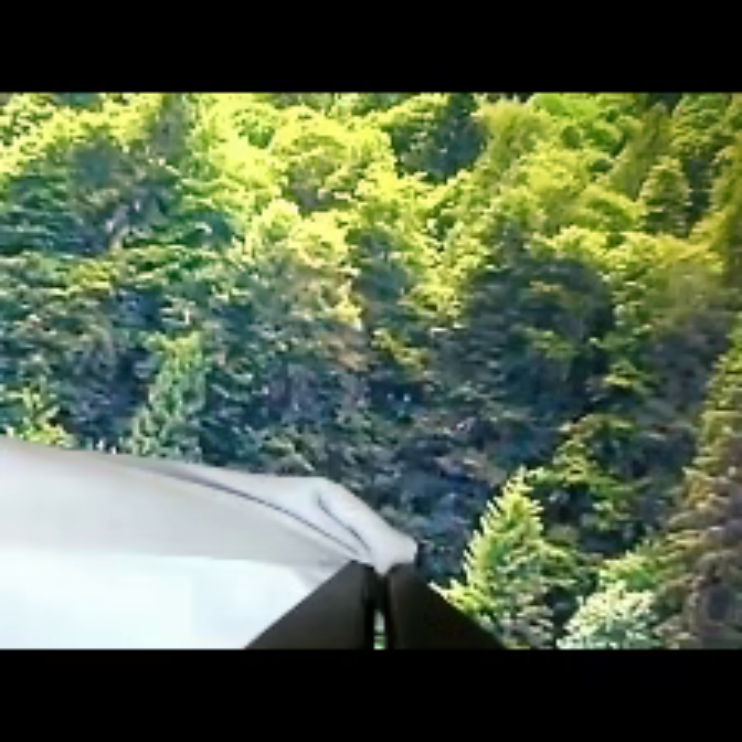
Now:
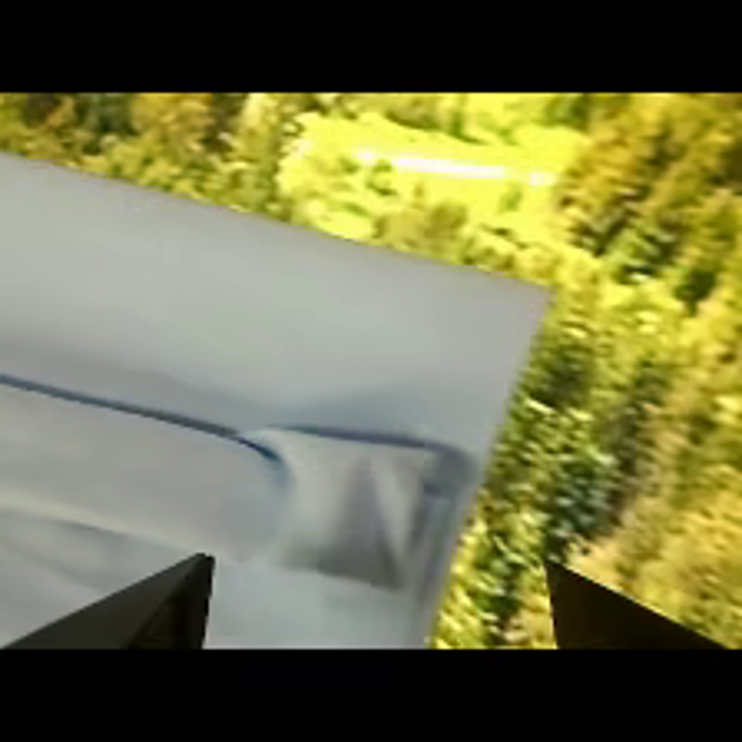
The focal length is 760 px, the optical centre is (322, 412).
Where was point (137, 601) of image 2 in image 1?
on the gripper
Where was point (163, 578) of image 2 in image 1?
on the gripper
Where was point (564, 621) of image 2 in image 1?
on the gripper
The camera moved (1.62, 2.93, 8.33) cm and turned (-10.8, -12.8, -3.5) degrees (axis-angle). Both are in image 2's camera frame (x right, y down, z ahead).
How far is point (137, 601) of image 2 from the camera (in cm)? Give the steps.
Same point in image 1: it moves with the camera, so can't triangulate
Depth by eye ≈ 13.3 cm
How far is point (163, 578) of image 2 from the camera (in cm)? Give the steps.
Same point in image 1: it moves with the camera, so can't triangulate
Depth by eye ≈ 14.8 cm
